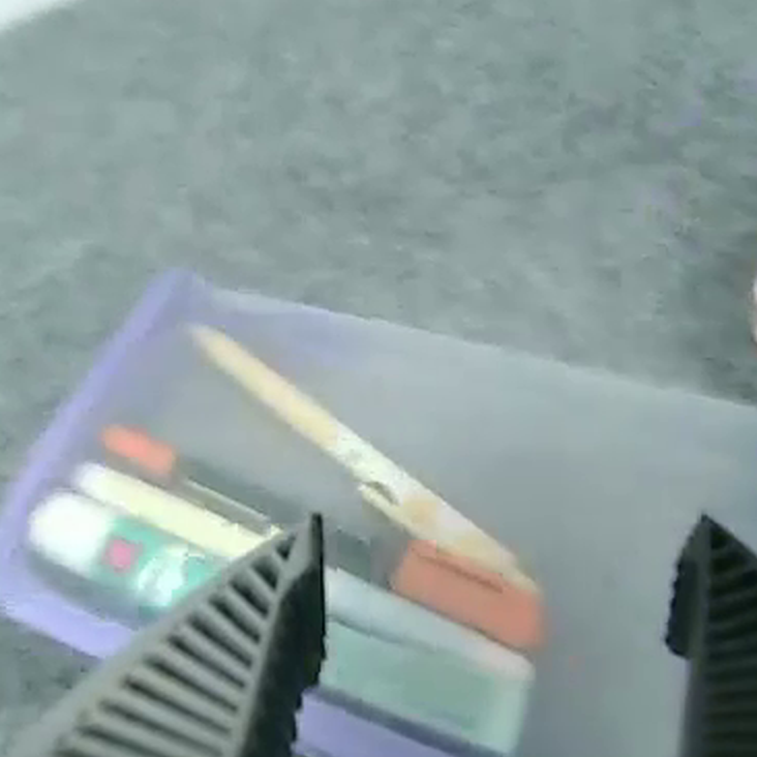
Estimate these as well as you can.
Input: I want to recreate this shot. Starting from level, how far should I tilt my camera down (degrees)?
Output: 53
